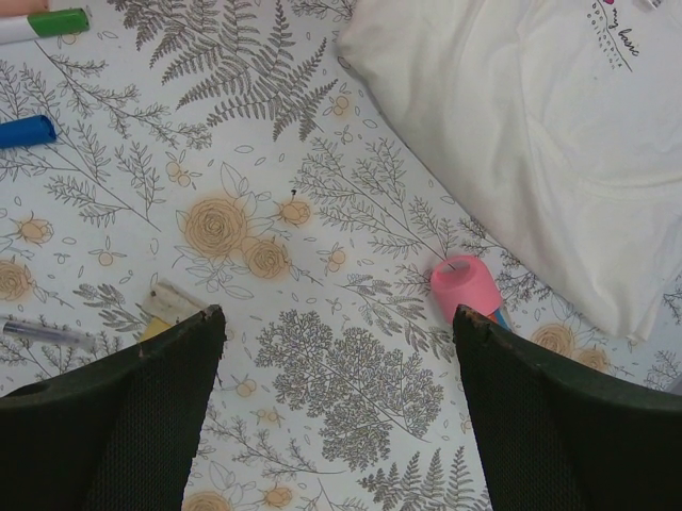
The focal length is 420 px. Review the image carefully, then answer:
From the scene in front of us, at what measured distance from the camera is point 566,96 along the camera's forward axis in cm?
29.6

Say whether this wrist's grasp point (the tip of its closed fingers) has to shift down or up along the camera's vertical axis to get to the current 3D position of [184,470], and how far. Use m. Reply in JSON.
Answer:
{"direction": "down", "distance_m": 0.038}

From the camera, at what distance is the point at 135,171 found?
0.918 ft

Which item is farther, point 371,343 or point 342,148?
point 371,343

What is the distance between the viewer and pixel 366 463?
0.33m

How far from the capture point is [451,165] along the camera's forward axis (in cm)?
28.8

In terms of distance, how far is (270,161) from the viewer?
0.955 ft

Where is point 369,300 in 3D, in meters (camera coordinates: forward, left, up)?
(0.314, -0.021, -0.030)

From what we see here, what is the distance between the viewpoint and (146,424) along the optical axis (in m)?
0.09

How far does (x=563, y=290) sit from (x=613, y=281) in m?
0.04

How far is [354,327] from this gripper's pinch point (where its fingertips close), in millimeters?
169

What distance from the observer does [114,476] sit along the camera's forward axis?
7.9 centimetres

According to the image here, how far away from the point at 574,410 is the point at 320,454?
0.29m

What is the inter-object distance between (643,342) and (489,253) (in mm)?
144

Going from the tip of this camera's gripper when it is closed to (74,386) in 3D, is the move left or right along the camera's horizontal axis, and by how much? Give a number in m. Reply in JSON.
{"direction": "left", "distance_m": 0.048}

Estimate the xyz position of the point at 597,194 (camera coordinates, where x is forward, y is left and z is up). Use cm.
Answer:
(30.9, -19.1, 4.9)

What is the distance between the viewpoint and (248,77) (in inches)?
11.11

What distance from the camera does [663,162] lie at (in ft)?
1.01

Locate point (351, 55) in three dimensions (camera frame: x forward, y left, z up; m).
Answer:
(0.270, -0.006, 0.133)

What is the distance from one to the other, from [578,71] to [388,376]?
0.26 m

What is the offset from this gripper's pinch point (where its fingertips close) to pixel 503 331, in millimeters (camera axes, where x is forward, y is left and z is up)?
(-34, -46, -1)

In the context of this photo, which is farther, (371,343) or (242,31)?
(371,343)

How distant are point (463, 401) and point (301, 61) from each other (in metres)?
0.28

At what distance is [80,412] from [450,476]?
340mm
